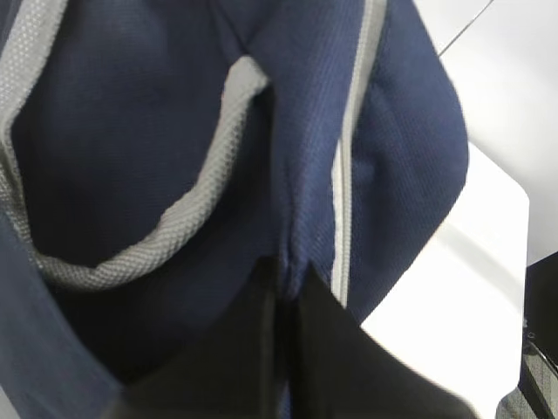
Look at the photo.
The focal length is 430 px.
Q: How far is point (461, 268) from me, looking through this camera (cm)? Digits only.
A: 50.7
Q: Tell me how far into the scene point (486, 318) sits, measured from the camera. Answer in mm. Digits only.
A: 473
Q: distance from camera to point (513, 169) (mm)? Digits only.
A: 732
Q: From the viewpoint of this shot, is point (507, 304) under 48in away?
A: yes
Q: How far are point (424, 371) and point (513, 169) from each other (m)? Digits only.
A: 0.481
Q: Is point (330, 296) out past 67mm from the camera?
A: yes
